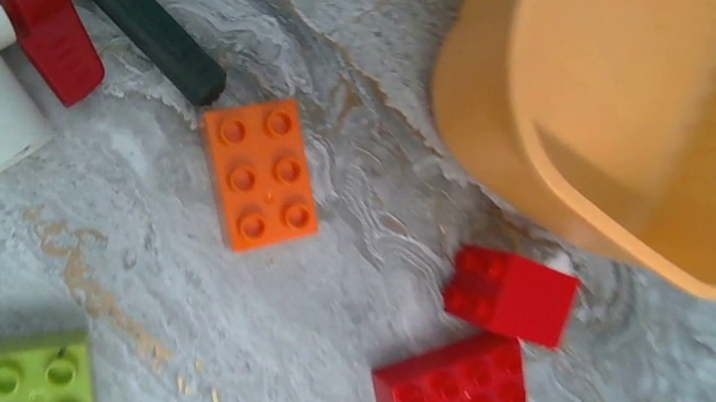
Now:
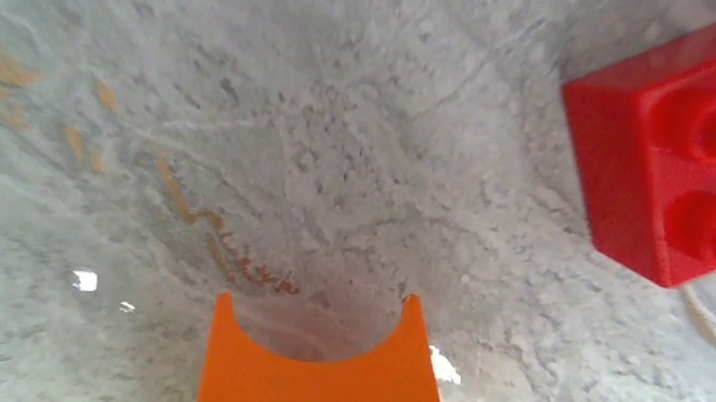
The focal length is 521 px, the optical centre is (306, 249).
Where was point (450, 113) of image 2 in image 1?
[330, 377]
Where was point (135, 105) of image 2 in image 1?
[209, 368]
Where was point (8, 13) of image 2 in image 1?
[168, 332]
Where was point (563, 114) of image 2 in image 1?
[371, 379]
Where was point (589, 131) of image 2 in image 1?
[380, 389]
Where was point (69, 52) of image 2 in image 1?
[188, 347]
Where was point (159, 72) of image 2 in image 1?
[221, 356]
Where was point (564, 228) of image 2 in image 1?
out of view
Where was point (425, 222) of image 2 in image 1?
out of view
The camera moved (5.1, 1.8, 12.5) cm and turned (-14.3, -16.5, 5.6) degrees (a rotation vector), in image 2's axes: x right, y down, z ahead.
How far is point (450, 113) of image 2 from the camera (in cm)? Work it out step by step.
Same point in image 1: (330, 377)
Lens distortion: small
Without the rotation = (330, 377) rotated by (14.3, 16.5, -5.6) degrees = (491, 237)
Shift in y = 237 - 113 = 124 px
Pixels from centre = 237 - 249 = -12 px
Depth = (focal length · move down - pixels from centre · move ahead) / shift = (521 · 1.8 - (-12) · 12.5) / 124 = (937.8 - (-150)) / 124 = 1087.8 / 124 = 8.8 cm
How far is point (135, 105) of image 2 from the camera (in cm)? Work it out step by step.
Same point in image 1: (209, 368)
Lens distortion: small
Without the rotation = (209, 368) rotated by (14.3, 16.5, -5.6) degrees = (367, 236)
Shift in x = 367 - 135 = 232 px
Pixels from centre = 367 - 306 = 61 px
Depth = (focal length · move right - pixels from centre · move ahead) / shift = (521 · 5.1 - 61 · 12.5) / 232 = (2657.1 - 762.5) / 232 = 1894.6 / 232 = 8.2 cm
